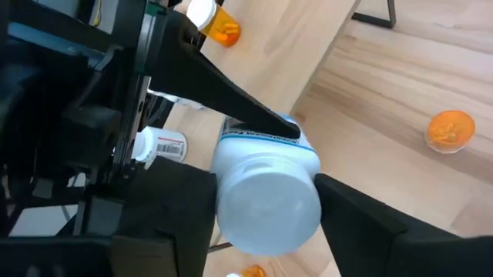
Question: If the camera were focused on the cap seen at (201, 11), would switching to the white bottle seen at (266, 165) mean focusing nearer?
Answer: Yes

Question: If an ultrasonic sensor beside the lens pinged both, which echo would return last: the white bottle seen at (266, 165) or the cap seen at (201, 11)?
Answer: The cap

Question: Which of the cap seen at (201, 11) or the orange bottle seen at (451, 130) could be slid right, as the camera sees it, without getting any closer to the other?
Answer: The orange bottle

Question: If we want the white bottle seen at (266, 165) and the orange bottle seen at (451, 130) less likely to touch, which way should the orange bottle seen at (451, 130) be nudged sideways in the picture, right or left?
Answer: Right

Question: If you index the photo as a matrix with rows counted from the top, does the cap seen at (201, 11) sit in an earlier row than the white bottle seen at (266, 165)?
Answer: Yes

